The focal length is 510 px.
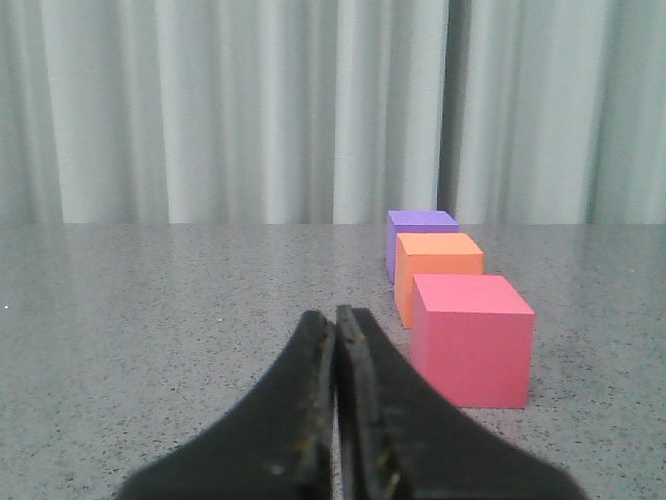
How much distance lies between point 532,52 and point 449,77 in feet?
0.379

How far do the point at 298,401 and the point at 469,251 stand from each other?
1.095 ft

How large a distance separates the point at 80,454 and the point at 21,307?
0.751 feet

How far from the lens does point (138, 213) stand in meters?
0.753

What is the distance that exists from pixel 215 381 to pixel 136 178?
1.619ft

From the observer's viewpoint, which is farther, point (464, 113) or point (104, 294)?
point (464, 113)

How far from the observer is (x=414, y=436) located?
6.7 cm

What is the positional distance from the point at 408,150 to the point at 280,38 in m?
0.226

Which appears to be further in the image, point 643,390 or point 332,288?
point 332,288

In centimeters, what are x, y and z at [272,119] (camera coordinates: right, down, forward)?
(-8.3, -14.5, 68.8)

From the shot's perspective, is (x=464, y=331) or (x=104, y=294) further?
(x=104, y=294)

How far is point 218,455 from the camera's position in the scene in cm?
6.1

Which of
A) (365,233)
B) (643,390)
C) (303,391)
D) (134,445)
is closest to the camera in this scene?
(303,391)

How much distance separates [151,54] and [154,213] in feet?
0.717

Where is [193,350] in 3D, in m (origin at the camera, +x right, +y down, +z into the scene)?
(-0.100, 0.088, 0.364)

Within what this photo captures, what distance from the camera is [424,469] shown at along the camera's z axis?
0.192 ft

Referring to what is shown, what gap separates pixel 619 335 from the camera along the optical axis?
391 millimetres

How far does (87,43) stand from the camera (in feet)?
2.205

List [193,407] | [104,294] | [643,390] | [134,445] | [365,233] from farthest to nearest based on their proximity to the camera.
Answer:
1. [365,233]
2. [104,294]
3. [643,390]
4. [193,407]
5. [134,445]

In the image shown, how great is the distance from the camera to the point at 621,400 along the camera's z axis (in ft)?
1.014

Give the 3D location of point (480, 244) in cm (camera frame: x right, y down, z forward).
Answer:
(18.0, 2.1, 62.9)

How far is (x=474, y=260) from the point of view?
387 mm

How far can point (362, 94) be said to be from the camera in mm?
686
